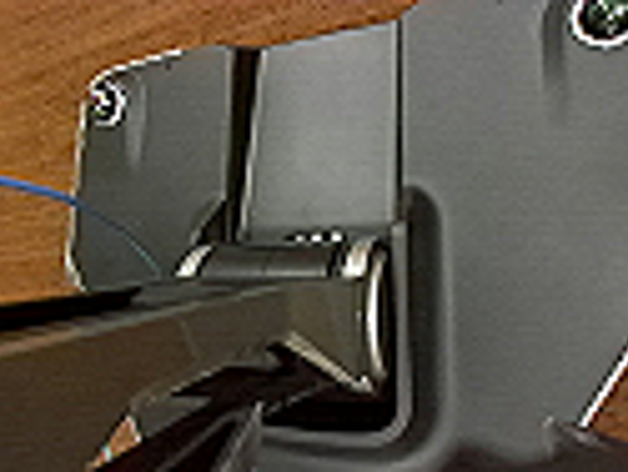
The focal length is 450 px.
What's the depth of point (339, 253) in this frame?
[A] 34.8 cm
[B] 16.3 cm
[A]
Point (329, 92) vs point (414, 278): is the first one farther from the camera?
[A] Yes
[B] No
[A]
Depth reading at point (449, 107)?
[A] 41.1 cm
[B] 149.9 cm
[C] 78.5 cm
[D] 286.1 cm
[A]
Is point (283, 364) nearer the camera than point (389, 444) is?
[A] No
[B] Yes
[B]
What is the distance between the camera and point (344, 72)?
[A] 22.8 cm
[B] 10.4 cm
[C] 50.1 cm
[C]
